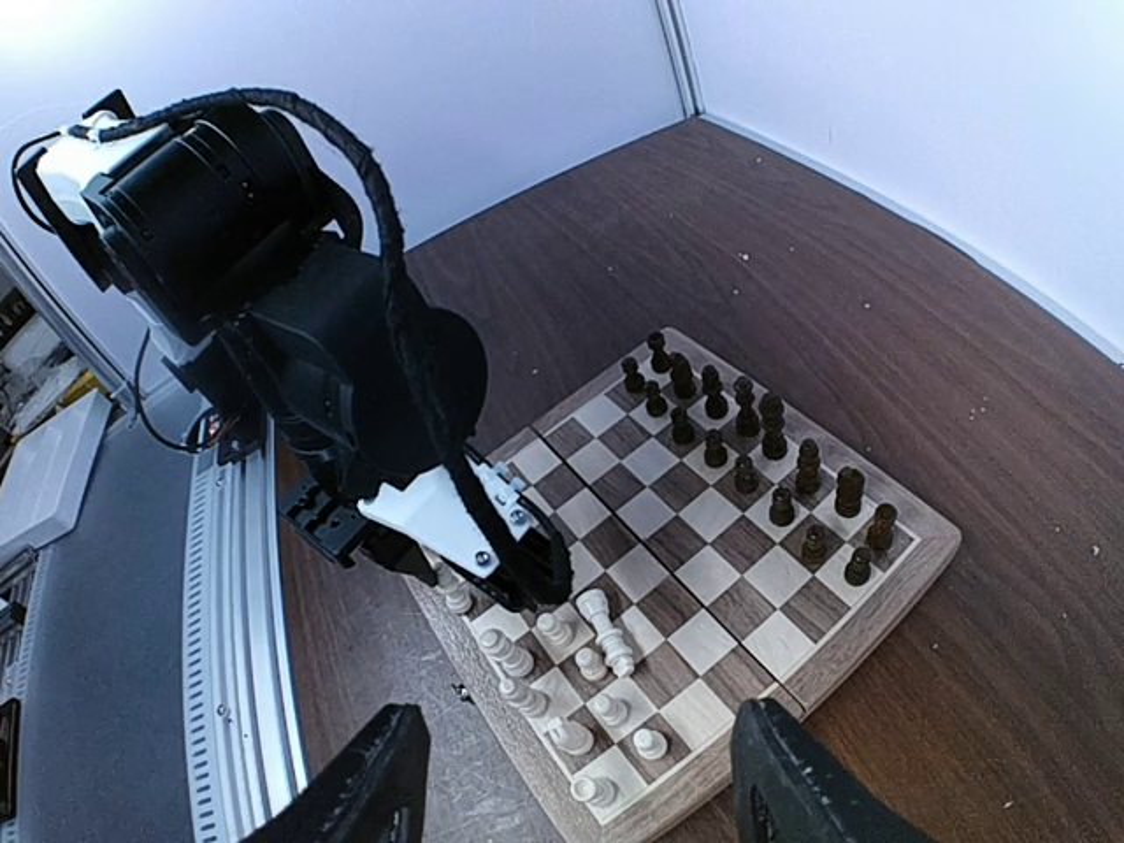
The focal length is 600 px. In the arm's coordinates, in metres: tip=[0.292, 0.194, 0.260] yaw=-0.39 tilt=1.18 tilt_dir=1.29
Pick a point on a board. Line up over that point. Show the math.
Board: pixel (727, 622)
Going straight down, the gripper lands at: (703, 822)
Error right in the picture ≈ 0.026 m
Error up in the picture ≈ 0.109 m
Picture right, in the arm's axes = (cos(yaw), sin(yaw)) = (cos(-0.39), sin(-0.39)) = (0.925, -0.380)
Picture up, in the arm's axes = (-sin(yaw), cos(yaw)) = (0.380, 0.925)
Move = error right × picture right + error up × picture up = 0.026 × (0.925, -0.380) + 0.109 × (0.380, 0.925) = (0.065, 0.091) m
Target = tip + move = (0.292, 0.194) + (0.065, 0.091) = (0.357, 0.285) m
Length of the move = √(0.065² + 0.091²) = 0.112 m
Lined up already (within 0.02 m)? 0.112 ≥ 0.02, so no
